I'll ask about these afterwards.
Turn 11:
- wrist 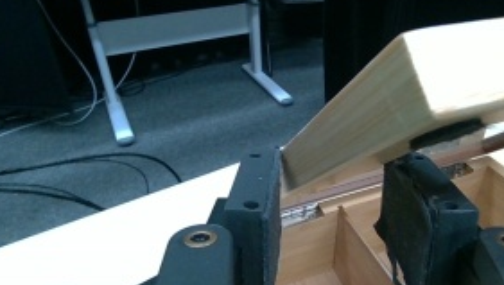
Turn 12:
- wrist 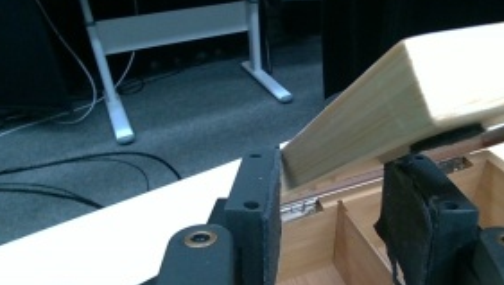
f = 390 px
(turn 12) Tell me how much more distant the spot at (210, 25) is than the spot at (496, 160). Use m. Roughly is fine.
1.8
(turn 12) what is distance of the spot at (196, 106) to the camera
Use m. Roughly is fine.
2.0
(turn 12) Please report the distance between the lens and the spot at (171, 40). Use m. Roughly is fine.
2.0
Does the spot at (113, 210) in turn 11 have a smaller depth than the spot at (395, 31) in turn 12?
Yes.
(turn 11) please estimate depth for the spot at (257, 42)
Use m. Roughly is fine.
2.1
